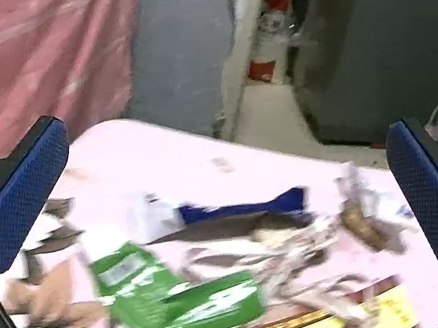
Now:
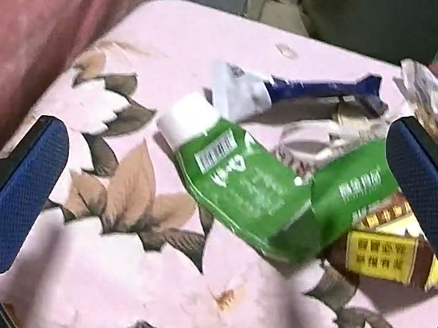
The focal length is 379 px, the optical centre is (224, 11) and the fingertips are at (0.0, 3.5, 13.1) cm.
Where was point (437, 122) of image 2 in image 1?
[370, 225]
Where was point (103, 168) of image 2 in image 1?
[34, 278]
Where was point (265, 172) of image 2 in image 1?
[165, 287]
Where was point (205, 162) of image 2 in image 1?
[114, 277]
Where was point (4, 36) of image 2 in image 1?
out of view
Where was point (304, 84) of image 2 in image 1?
[215, 207]
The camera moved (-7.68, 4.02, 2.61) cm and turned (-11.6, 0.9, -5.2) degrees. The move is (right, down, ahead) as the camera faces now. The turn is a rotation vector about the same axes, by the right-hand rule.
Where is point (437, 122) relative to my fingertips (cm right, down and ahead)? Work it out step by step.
Same point in image 1: (370, 225)
Lens distortion: too large to triangulate
Estimated depth ~ 28.0 cm
Right of the camera ~ 18.4 cm
Down from the camera ~ 9.6 cm
From the fingertips = (right, down, depth) - fingertips = (18.4, 9.6, 28.0) - (0.0, 3.5, 13.1) = (18.4, 6.1, 14.9) cm
Between the fingers? no
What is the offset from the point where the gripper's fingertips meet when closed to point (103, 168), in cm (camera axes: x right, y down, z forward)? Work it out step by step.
Same point in image 1: (34, 278)
Lens distortion: too large to triangulate
Estimated depth ~ 17.8 cm
Right of the camera ~ -6.3 cm
Down from the camera ~ 8.2 cm
From the fingertips = (right, down, depth) - fingertips = (-6.3, 8.2, 17.8) - (0.0, 3.5, 13.1) = (-6.3, 4.7, 4.7) cm
Between the fingers? no
